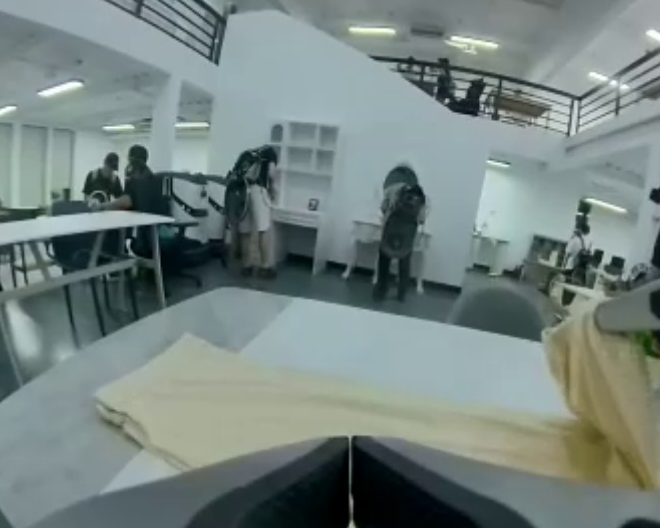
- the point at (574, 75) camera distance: 513 centimetres
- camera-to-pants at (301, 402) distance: 37 centimetres
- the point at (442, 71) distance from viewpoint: 535 centimetres
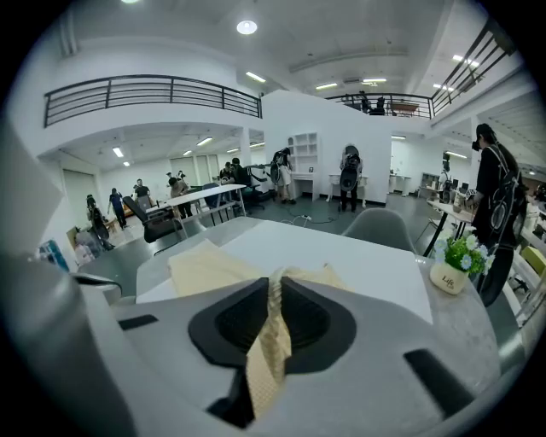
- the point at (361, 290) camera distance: 28 centimetres
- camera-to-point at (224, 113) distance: 313 centimetres
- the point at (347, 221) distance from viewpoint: 229 centimetres
